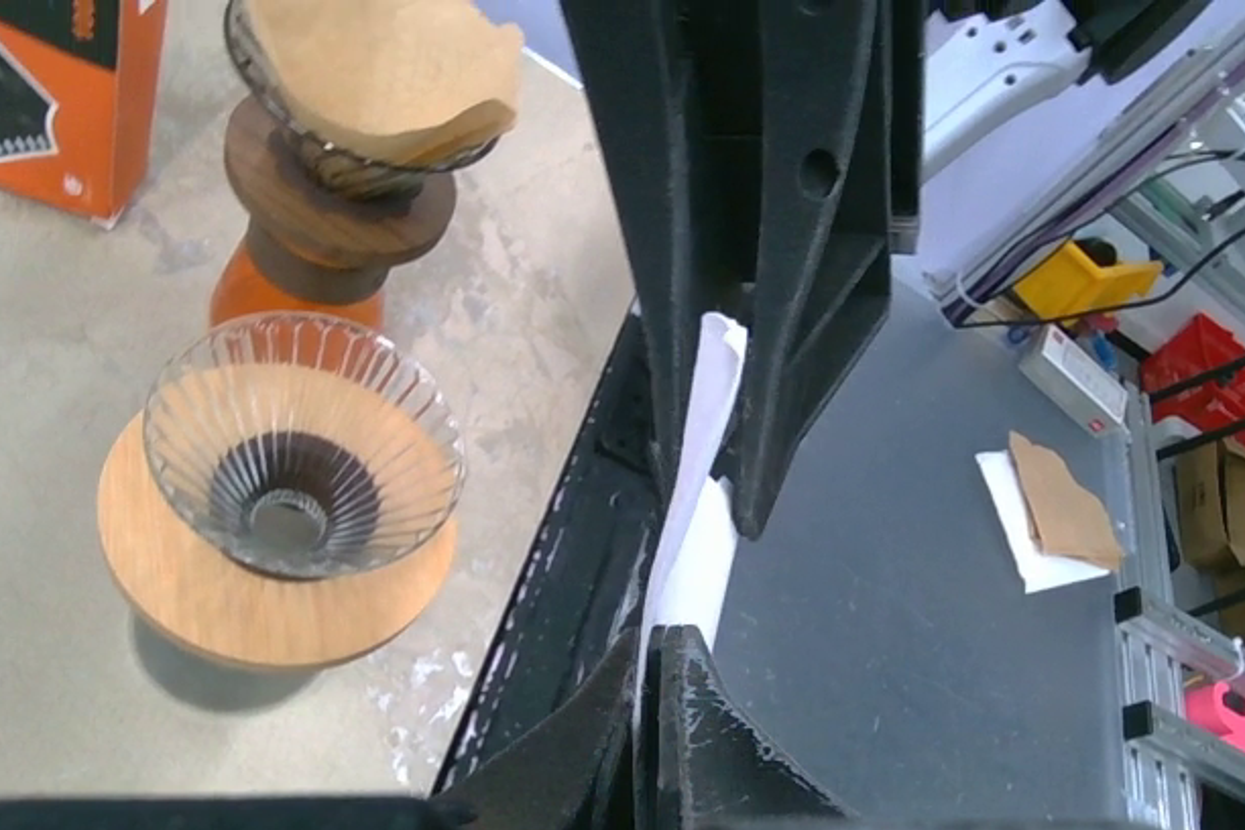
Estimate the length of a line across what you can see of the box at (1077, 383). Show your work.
Physical span ≈ 12.4 cm
Edge pixels: (1032, 342), (1122, 424)
Span in the image = √((1122 − 1032)² + (424 − 342)²) = 122 px
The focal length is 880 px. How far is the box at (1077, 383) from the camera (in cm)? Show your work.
Distance = focal length × physical span / span in the image = 880 × 12.4 / 122 = 89.4 cm
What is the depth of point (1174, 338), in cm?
268.7
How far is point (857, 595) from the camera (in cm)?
63.2
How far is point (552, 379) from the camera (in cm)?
58.6
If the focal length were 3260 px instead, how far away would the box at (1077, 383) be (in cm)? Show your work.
Distance = focal length × physical span / span in the image = 3260 × 12.4 / 122 = 331.3 cm
